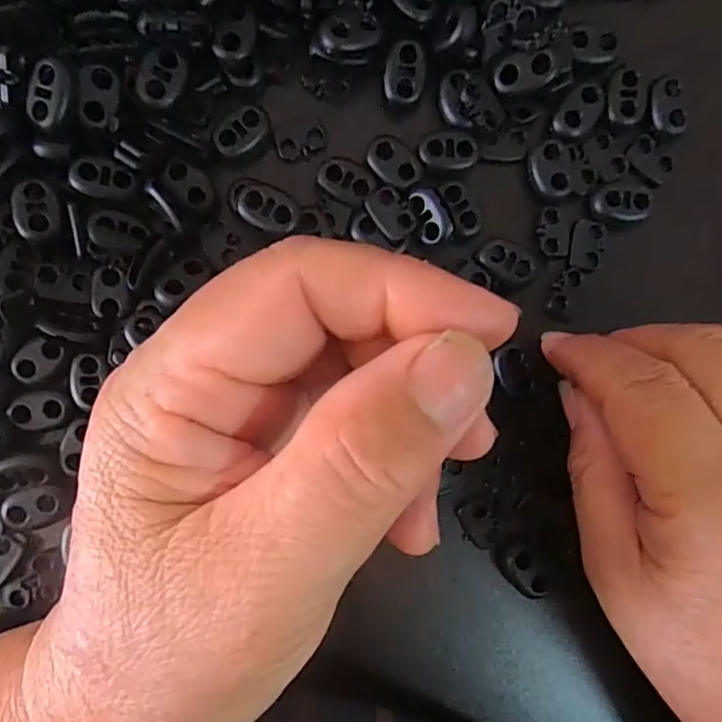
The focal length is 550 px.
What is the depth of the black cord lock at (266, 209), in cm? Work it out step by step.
Endpoints: (234, 192), (297, 224)
Real size ≈ 2.3 cm
Size in pixels = √((297 − 234)² + (224 − 192)²) = 71 px
Distance from the camera = focal length × real size ÷ size in pixels = 550 × 2.3 ÷ 71 = 17.8 cm
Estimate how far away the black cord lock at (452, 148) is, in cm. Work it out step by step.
Endpoints: (418, 151), (479, 151)
Real size ≈ 2.1 cm
Size in pixels = 479 − 418 = 61 px
Distance from the camera = focal length × real size ÷ size in pixels = 550 × 2.1 ÷ 61 = 18.9 cm
